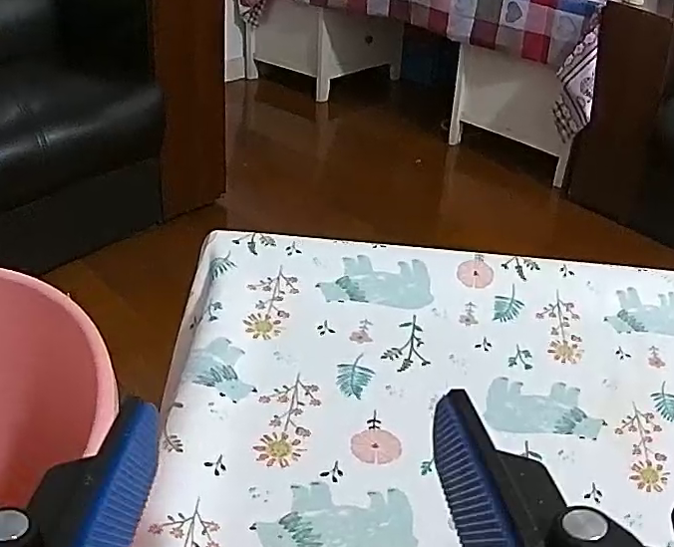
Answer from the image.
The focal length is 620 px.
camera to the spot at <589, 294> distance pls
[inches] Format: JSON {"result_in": 14.6}
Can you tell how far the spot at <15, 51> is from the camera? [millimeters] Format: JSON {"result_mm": 1227}
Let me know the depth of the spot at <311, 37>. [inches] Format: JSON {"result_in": 76.9}
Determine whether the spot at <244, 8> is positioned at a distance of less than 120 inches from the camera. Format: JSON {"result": true}
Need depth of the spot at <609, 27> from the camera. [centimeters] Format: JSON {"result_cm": 125.3}
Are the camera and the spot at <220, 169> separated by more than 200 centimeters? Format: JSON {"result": false}
